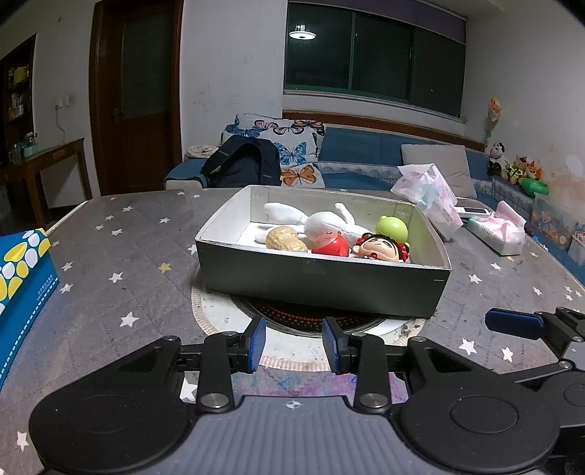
> Need depth of the spot at pixel [171, 327] from the camera.
[a] 0.9 ft [b] 1.8 ft [c] 0.4 ft [d] 3.7 ft
a
> Need depth of the spot at pixel [467, 131] from the camera.
[a] 15.2 ft [b] 7.7 ft
b
> Need depth of the spot at pixel [144, 59] from the camera.
[a] 11.1 ft [b] 5.3 ft
b
> Need depth of the spot at pixel [290, 145] from the camera.
[a] 10.6 ft [b] 2.6 ft [c] 1.3 ft [d] 5.2 ft
d
> Need depth of the spot at pixel [239, 98] from the camera.
[a] 5.7 ft [b] 2.9 ft
a
